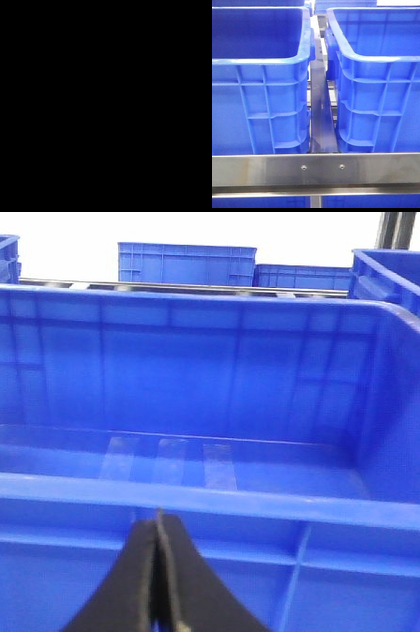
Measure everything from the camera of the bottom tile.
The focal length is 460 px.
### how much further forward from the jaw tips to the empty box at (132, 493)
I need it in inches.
Approximately 2.5 inches.

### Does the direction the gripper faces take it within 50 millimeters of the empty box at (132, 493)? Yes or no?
Yes.

